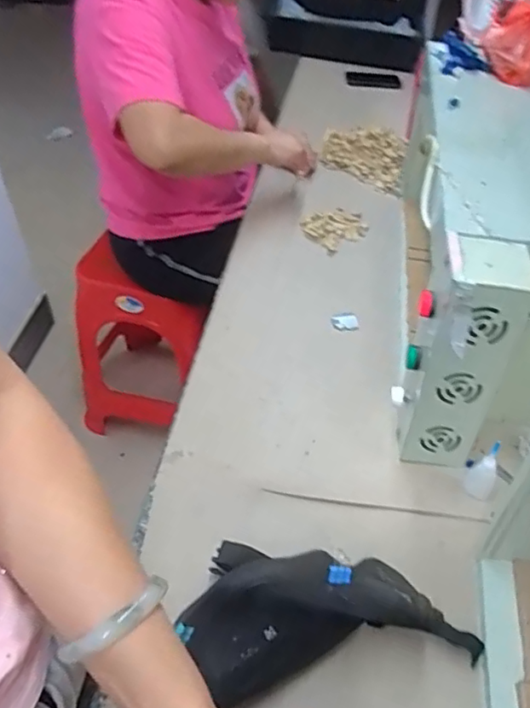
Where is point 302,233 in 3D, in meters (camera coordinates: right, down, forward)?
(0.077, -0.220, 1.134)

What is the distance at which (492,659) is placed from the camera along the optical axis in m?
0.534

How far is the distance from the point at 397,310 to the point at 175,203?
54.2 centimetres

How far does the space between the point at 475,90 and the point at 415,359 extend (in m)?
0.546

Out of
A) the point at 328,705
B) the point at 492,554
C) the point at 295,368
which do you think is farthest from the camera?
the point at 295,368

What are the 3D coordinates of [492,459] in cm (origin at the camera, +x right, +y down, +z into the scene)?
(27.1, 12.6, 65.3)

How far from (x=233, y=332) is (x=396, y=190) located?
1.896 ft

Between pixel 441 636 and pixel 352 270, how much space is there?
67.8 centimetres

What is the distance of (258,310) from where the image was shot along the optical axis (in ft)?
3.185

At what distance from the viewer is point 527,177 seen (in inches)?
27.17

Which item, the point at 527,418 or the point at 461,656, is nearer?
the point at 461,656

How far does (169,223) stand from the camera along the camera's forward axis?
1.259m

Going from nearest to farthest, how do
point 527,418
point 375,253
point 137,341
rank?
point 527,418 < point 375,253 < point 137,341

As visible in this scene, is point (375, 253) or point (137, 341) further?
point (137, 341)

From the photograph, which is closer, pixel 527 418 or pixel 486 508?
pixel 486 508

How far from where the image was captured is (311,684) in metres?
0.539

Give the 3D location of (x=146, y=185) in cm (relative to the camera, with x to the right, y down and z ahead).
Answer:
(-22.0, -31.8, 123.5)

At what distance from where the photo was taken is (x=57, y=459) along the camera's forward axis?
342mm

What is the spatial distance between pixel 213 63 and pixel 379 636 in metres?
1.044

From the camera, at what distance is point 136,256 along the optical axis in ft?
4.365

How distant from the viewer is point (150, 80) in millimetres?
987

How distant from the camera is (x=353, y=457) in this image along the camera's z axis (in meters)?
0.728

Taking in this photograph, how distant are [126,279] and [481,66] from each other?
0.848 m
